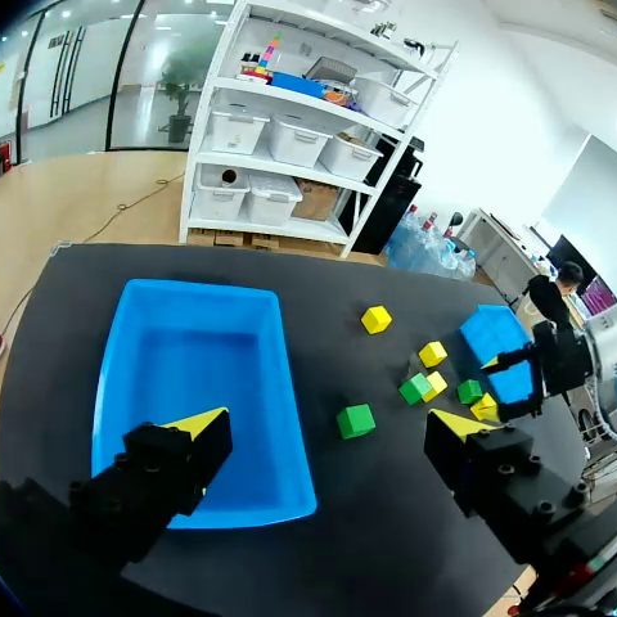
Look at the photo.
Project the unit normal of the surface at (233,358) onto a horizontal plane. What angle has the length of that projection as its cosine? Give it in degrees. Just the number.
89

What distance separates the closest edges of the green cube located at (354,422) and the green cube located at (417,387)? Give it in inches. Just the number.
3.3

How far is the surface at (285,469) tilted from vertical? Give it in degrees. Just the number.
3

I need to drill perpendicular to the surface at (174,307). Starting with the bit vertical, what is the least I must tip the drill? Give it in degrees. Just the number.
89

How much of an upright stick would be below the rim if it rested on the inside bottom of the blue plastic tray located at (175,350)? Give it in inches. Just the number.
2.7

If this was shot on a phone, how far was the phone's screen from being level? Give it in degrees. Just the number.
47

